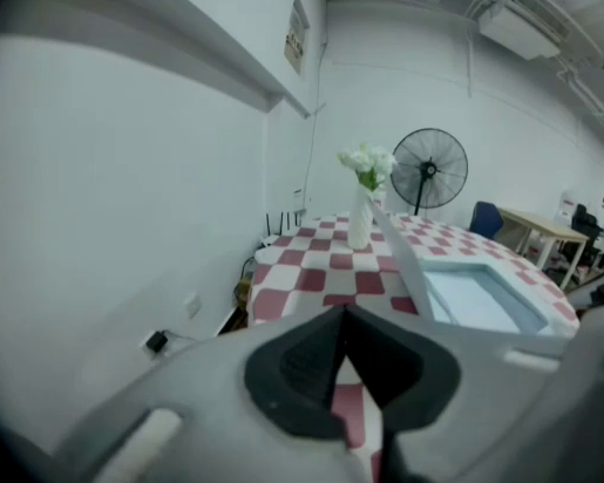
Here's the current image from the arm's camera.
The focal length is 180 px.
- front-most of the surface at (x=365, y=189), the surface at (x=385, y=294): surface at (x=385, y=294)
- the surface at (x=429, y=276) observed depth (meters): 0.369
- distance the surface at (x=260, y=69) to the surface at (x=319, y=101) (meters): 1.087
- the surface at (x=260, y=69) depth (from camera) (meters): 0.675
